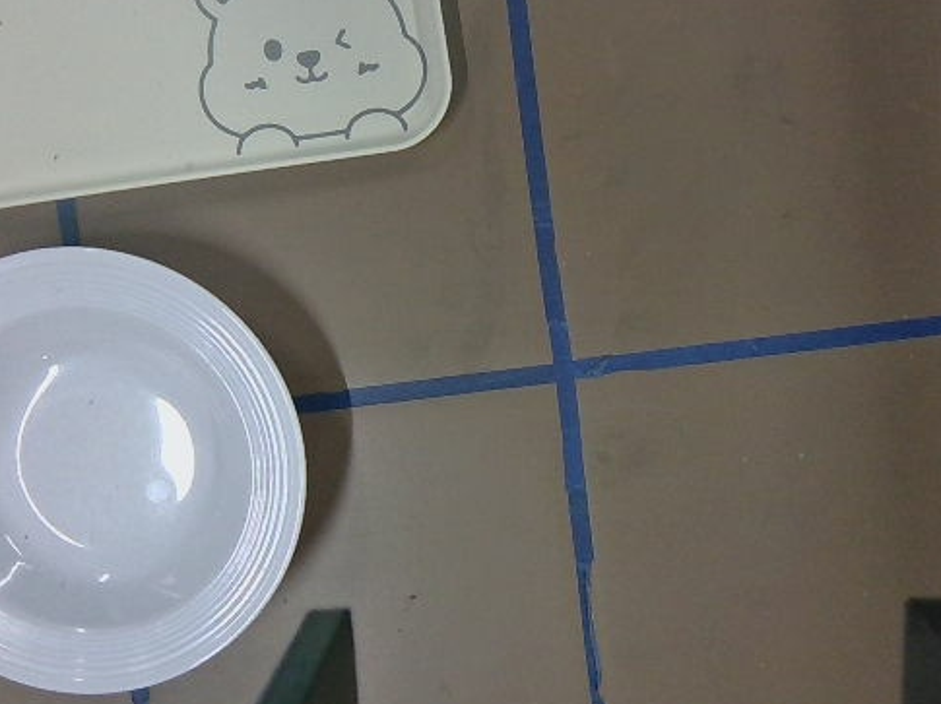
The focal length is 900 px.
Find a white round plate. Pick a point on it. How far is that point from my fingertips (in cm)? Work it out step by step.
Where the fingertips would meet: at (623, 623), depth: about 16.0 cm
White round plate: at (119, 474), depth: about 47.2 cm
Ahead = object depth - fingertip depth = 47.2 - 16.0 = 31.2 cm
Right of the fingertips: about -24.1 cm
Down from the fingertips: about 3.4 cm
Straight-line distance = sqrt(ahead^2 + right^2 + down^2) = sqrt(31.2^2 + (-24.1)^2 + 3.4^2) = 39.6 cm
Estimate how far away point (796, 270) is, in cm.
46.8
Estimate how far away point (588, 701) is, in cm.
48.7
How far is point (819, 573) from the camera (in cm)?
48.1
